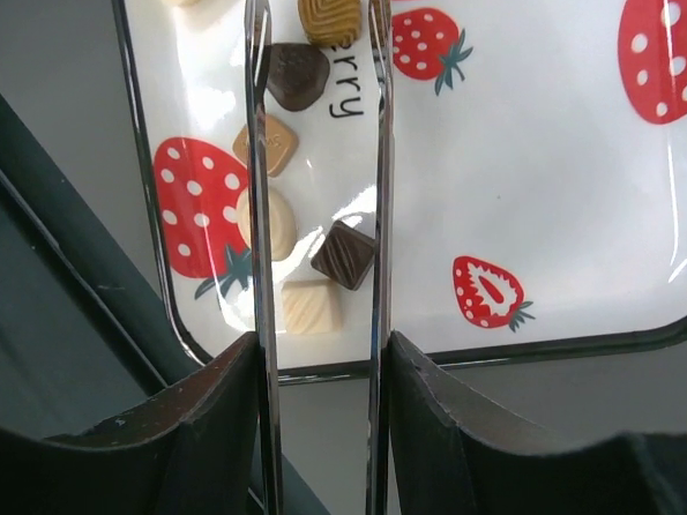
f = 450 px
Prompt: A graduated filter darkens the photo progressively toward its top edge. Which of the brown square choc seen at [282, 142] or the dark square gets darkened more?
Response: the brown square choc

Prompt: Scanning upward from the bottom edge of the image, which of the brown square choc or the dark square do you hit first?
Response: the dark square

